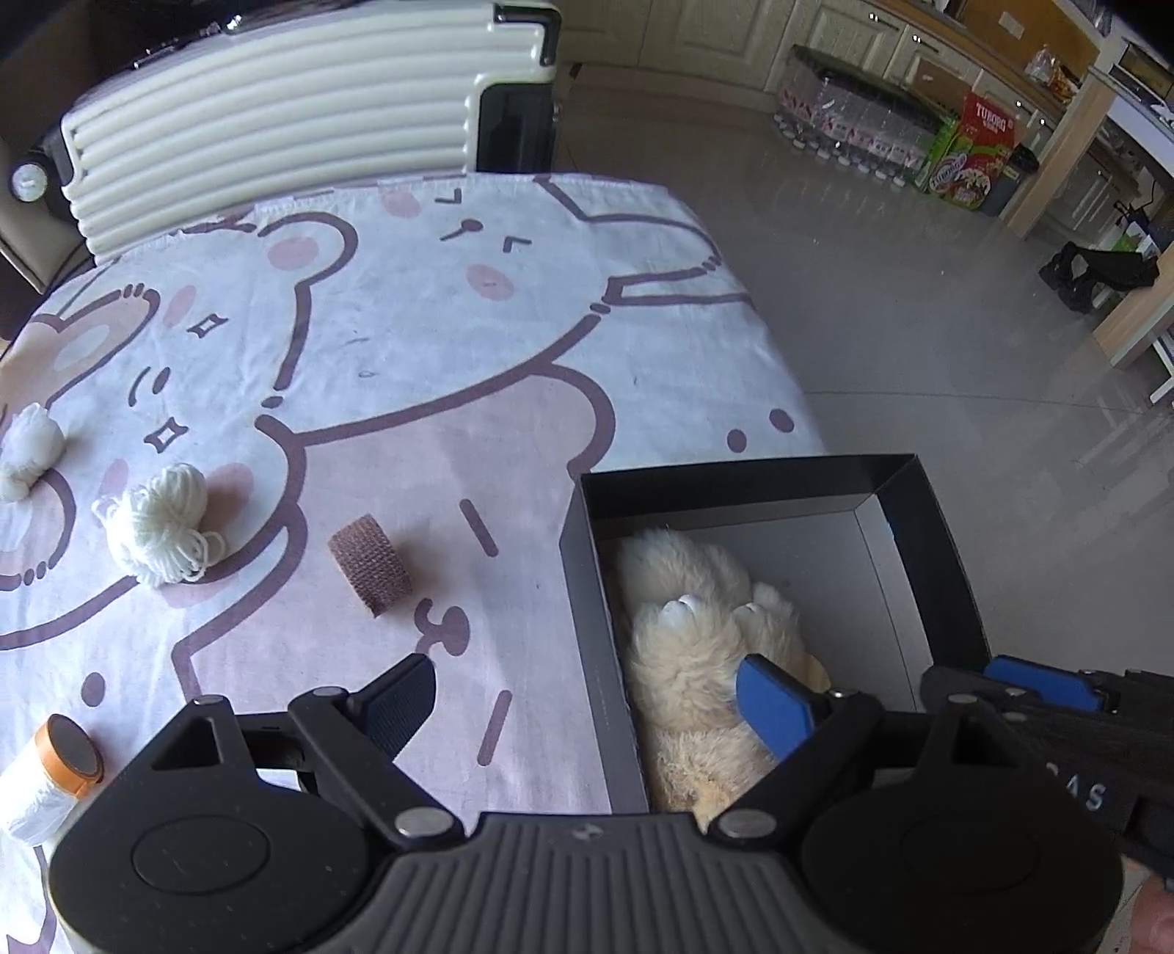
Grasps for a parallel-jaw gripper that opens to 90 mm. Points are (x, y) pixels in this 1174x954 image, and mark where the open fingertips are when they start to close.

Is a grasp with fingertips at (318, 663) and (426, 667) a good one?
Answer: No

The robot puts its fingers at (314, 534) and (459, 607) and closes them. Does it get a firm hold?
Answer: Yes

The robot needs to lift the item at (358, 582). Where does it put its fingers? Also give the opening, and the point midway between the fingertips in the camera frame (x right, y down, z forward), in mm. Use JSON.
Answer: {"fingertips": [[338, 603], [417, 552]], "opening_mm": 47, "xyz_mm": [-101, 20, 253]}

